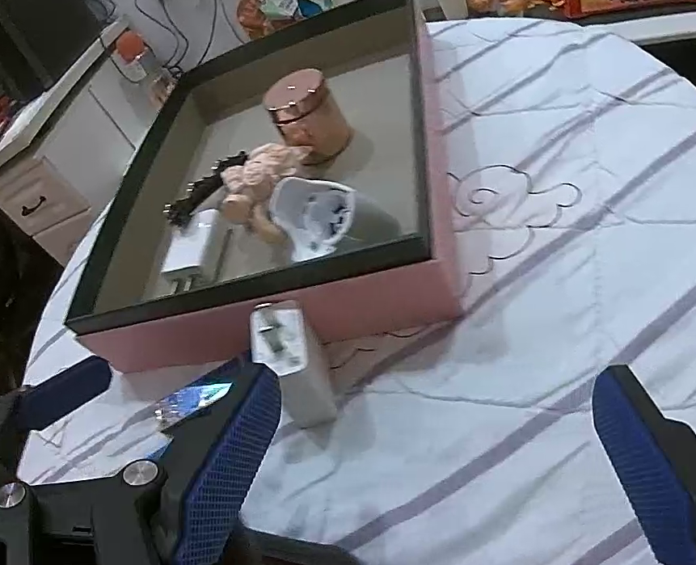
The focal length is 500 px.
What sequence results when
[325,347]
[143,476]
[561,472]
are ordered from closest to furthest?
[143,476] → [561,472] → [325,347]

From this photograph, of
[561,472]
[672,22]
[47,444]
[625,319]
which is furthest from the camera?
[672,22]

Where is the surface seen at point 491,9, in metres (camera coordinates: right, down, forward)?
(0.309, -0.625, 0.984)

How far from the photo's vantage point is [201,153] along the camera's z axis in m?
0.44

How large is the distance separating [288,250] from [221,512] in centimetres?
23.2

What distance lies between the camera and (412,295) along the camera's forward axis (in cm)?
22.4

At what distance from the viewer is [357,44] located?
403 mm

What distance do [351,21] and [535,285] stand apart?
294 millimetres

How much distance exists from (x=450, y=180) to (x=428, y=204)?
3.27 inches

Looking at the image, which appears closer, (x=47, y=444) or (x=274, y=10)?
(x=47, y=444)

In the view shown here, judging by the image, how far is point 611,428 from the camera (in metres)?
0.10

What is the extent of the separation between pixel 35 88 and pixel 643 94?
1331 millimetres

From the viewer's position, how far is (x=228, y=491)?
0.09 metres

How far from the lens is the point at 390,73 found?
384 mm

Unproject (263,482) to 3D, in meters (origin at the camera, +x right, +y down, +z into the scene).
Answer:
(-0.044, 0.097, 0.229)

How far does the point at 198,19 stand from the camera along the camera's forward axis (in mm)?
1205

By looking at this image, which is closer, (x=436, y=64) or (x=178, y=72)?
(x=436, y=64)

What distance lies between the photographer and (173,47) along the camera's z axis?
1281mm

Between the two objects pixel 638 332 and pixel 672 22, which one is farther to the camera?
pixel 672 22

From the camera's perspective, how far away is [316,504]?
0.692ft

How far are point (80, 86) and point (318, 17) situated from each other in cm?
100.5

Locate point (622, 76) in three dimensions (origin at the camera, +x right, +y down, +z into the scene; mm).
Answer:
(180, -137, 275)

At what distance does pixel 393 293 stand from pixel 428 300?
0.02 metres
